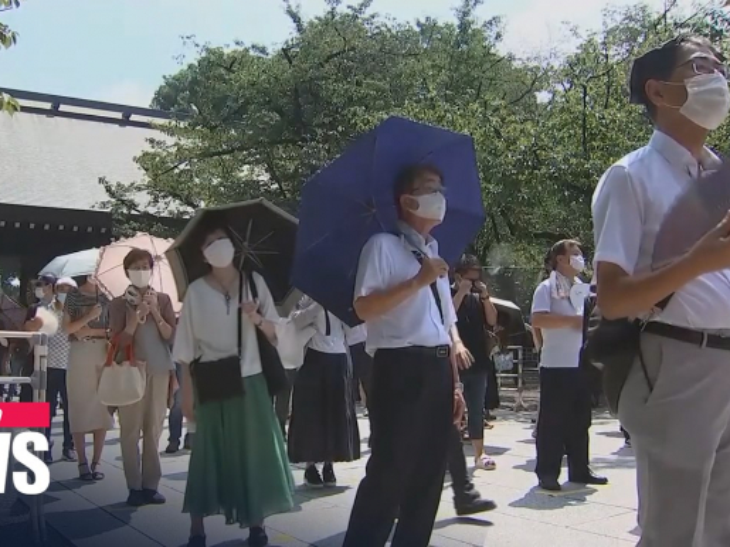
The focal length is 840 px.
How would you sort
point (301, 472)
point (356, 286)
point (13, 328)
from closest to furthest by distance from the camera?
point (356, 286) → point (301, 472) → point (13, 328)

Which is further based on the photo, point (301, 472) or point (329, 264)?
point (301, 472)

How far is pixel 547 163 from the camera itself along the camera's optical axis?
12146mm

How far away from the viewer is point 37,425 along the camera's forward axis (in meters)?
4.72

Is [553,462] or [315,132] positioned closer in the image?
[553,462]

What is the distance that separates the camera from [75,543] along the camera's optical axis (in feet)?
15.5

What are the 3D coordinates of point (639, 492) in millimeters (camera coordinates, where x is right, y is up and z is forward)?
(782, -625, 2445)

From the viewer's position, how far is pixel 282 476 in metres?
4.58

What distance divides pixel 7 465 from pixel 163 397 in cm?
141

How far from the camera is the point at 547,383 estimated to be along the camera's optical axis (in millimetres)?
6283

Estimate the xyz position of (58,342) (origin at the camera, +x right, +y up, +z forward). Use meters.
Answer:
(-2.95, -0.66, 7.97)

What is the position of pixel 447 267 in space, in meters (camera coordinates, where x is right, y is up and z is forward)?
(0.33, 0.03, 3.44)

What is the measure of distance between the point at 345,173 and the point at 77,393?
3.64 m

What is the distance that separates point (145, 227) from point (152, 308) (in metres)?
10.5

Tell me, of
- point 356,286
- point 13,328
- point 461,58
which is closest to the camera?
point 356,286

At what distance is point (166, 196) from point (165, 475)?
32.3 feet

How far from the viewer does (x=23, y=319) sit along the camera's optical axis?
9.06 metres

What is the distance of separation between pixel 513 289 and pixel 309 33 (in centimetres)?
660

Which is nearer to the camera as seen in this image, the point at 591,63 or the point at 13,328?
the point at 13,328

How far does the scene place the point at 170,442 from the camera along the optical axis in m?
8.40

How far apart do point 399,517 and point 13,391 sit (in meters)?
8.61

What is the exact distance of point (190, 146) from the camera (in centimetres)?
1532

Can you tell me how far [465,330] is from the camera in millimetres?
6958
